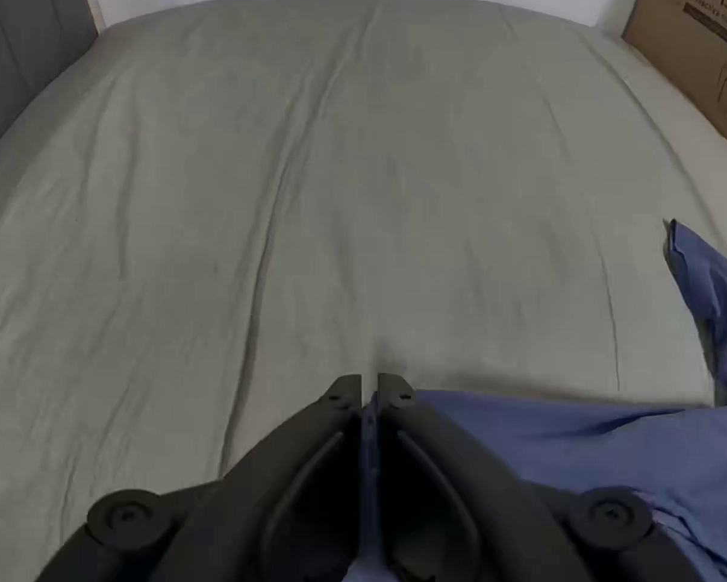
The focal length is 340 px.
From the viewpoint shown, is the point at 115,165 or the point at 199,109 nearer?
the point at 115,165

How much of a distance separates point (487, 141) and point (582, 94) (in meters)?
0.248

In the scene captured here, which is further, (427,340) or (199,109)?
(199,109)

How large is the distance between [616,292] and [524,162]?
14.8 cm

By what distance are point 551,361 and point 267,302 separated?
187 millimetres

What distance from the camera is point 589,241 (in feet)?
0.809

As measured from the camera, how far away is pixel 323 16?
1.479 feet

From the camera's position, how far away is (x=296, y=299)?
216 millimetres

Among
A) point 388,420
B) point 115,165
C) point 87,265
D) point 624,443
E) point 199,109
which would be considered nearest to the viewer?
point 388,420

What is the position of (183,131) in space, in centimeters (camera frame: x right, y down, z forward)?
(-18.6, -15.7, 29.2)

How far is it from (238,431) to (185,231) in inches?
5.95

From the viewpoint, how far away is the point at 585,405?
0.186 m

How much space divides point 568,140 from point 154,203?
0.424 meters

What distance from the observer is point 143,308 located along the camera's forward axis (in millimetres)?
206

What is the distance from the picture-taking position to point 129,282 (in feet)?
0.700

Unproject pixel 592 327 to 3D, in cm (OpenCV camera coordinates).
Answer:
(16.4, 3.2, 21.2)

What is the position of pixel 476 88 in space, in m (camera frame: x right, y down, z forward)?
(0.137, -0.239, 0.346)

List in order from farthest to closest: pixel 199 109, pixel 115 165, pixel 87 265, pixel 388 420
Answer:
pixel 199 109, pixel 115 165, pixel 87 265, pixel 388 420

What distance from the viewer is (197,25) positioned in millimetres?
450

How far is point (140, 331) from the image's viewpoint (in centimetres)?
19.8

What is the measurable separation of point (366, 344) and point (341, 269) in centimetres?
5.4

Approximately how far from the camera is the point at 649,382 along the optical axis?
0.191 m

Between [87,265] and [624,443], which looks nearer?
[624,443]
